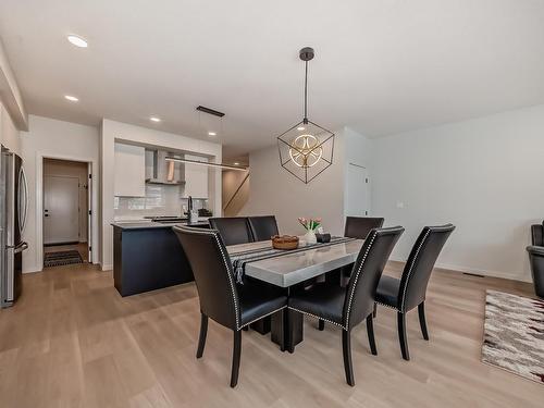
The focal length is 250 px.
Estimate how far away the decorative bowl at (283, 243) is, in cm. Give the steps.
Endpoints: (271, 242), (299, 242)
True span ≈ 24.5 cm
Span in the image = 299 - 271 = 28 px
Depth = focal length * true span / span in the image = 250 * 24.5 / 28 = 218.8 cm
